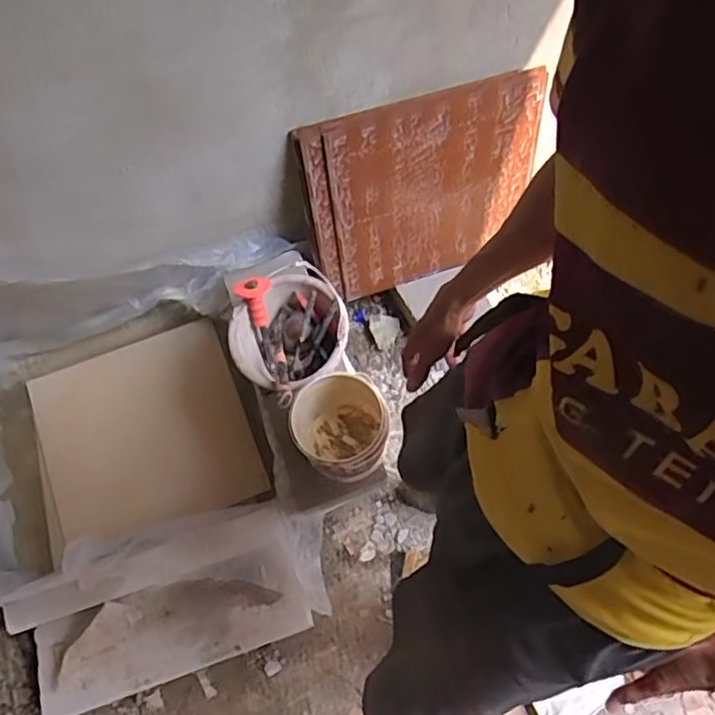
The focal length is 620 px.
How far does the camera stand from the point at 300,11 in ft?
3.528

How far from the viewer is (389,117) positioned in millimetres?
1323

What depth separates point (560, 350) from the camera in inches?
15.81

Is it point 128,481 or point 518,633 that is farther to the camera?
point 128,481

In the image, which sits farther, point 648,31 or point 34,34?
point 34,34

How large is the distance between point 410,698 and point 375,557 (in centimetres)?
70.4

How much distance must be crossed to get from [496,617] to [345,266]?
3.518ft

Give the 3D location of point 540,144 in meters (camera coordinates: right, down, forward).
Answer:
(0.457, -0.533, 1.557)

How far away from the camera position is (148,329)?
1747 mm

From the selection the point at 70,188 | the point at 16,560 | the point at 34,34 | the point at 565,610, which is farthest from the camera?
the point at 16,560

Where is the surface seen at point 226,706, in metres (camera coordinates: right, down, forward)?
(-0.312, 0.830, 1.483)

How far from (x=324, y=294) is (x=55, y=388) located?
873 mm

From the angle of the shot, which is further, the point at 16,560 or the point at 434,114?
the point at 16,560

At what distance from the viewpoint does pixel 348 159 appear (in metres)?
1.361

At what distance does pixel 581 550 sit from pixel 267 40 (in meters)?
0.973

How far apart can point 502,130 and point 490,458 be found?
1.045 meters

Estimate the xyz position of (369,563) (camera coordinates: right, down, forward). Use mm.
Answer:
(29, 522, 1579)

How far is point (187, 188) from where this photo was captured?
136.7 cm

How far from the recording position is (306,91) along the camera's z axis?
122.4cm

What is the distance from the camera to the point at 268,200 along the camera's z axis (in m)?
1.490

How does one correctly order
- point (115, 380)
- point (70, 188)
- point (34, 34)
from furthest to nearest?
point (115, 380)
point (70, 188)
point (34, 34)

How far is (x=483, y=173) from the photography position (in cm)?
152.6

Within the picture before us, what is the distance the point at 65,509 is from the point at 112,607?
0.443 m
